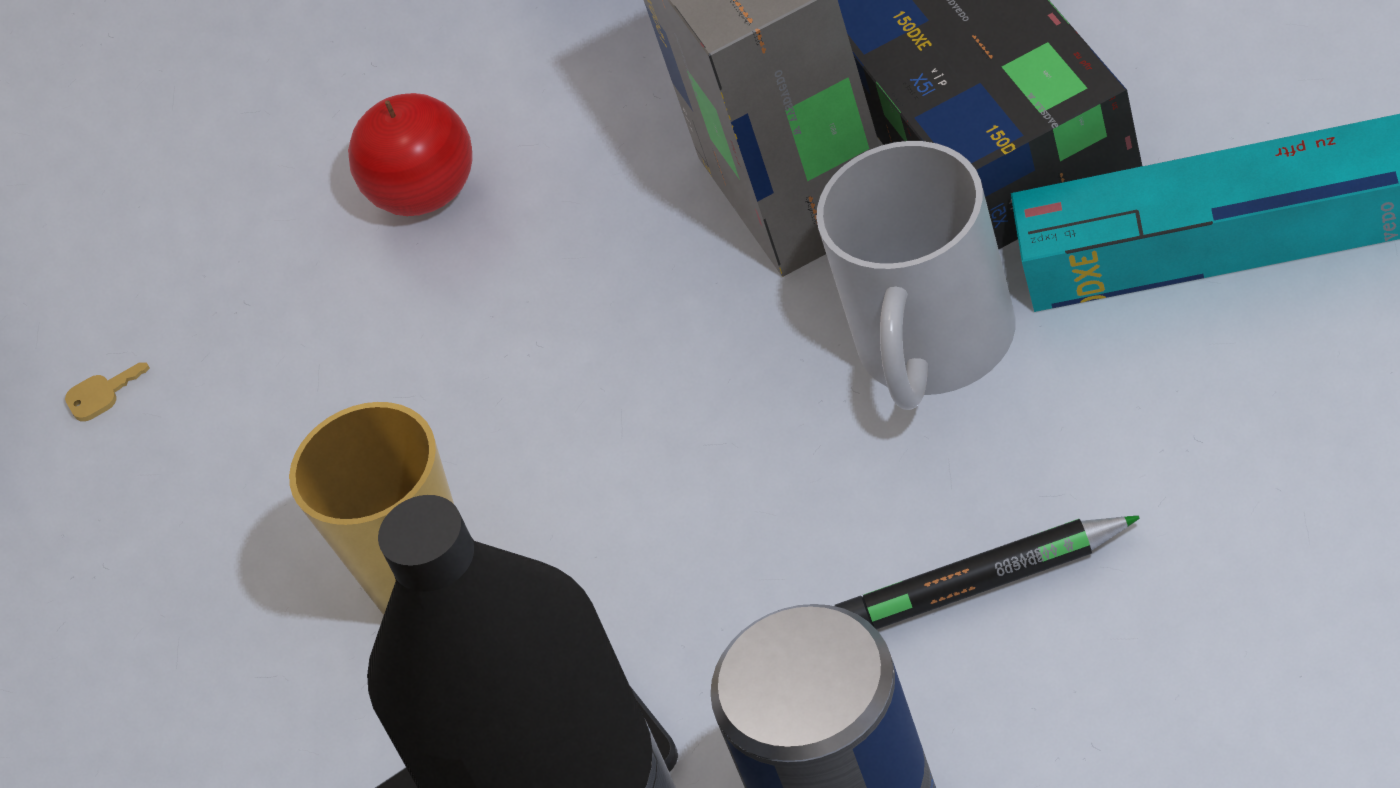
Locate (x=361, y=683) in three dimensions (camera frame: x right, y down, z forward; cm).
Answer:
(-15.3, 13.1, 153.6)

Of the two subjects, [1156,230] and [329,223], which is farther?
[329,223]

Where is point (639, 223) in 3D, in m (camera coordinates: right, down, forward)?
(-0.030, -0.084, 1.672)

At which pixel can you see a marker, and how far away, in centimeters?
(985,570), 147.5 centimeters

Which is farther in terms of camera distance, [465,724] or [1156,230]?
[1156,230]

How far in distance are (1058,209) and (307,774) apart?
1.400ft

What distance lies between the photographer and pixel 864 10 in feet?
5.388

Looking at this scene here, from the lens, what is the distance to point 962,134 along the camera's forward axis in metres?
1.577

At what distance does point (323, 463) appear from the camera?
59.73 inches

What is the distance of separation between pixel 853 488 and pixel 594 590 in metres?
0.126

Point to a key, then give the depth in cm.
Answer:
(100,392), 168.2 cm

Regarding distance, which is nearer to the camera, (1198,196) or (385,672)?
(385,672)

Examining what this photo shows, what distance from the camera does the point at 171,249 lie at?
5.700ft

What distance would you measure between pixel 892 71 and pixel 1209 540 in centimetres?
28.7

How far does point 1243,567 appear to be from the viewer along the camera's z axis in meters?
1.463

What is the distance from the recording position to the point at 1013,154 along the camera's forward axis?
156.6cm

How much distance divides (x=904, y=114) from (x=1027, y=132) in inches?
2.42

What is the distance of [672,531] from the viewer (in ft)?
5.079

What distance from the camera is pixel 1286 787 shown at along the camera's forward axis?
139.1 cm
